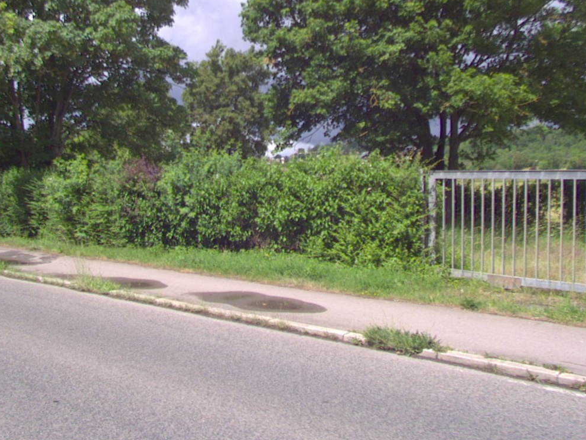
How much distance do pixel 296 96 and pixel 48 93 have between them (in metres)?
8.11

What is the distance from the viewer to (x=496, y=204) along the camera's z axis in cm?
943

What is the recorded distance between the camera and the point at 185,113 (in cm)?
1935

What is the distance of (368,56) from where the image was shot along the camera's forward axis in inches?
682

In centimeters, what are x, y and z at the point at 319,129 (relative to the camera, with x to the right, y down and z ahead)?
(93, -318, 2144)

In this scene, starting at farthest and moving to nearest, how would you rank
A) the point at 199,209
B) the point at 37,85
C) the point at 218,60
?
the point at 218,60 > the point at 37,85 > the point at 199,209

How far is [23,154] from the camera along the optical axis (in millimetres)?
18738

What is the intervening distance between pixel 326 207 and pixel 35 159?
471 inches

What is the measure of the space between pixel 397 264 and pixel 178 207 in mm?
5133

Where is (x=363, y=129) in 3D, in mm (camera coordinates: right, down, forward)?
(2637, -3377, 22721)

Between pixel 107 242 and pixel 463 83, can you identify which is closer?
pixel 107 242

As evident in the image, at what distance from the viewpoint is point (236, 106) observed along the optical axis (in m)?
39.6

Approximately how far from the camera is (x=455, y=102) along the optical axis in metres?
16.0

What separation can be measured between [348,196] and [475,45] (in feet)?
28.2

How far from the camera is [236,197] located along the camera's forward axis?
12.2 m

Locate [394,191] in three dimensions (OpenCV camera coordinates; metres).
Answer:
(1.71, -0.48, 10.26)

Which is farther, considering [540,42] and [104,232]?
[540,42]

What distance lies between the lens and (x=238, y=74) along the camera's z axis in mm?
38281

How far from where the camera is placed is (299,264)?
33.5ft

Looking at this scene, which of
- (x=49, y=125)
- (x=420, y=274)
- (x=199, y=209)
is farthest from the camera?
(x=49, y=125)

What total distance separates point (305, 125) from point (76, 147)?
944 cm

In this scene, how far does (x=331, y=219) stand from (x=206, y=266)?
96.3 inches

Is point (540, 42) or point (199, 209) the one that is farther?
point (540, 42)
